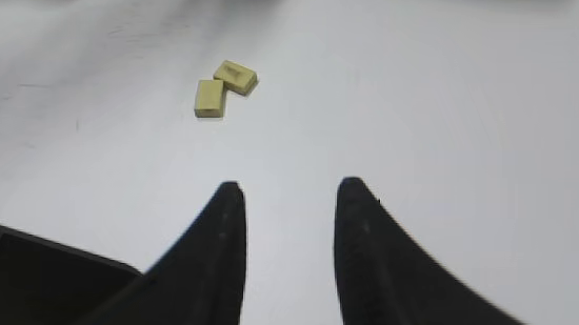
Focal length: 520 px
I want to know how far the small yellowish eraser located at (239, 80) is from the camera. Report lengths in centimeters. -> 41.0 centimeters
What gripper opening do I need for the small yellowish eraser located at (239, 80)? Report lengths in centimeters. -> 2.2 centimeters
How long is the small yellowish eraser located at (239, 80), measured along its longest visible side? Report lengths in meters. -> 0.032 meters
